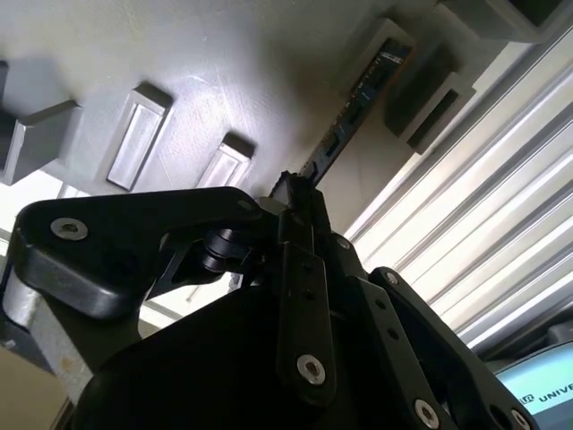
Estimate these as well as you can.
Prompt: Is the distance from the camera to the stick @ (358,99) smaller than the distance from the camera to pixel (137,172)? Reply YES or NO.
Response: YES

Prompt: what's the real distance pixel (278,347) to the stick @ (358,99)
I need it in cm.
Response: 11.3 centimeters

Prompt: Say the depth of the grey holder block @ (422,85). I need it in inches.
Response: 6.8 inches

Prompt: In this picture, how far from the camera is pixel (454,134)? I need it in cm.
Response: 19.1 centimeters

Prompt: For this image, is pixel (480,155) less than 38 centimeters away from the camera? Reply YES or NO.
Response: YES

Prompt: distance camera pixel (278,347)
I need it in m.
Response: 0.063 meters

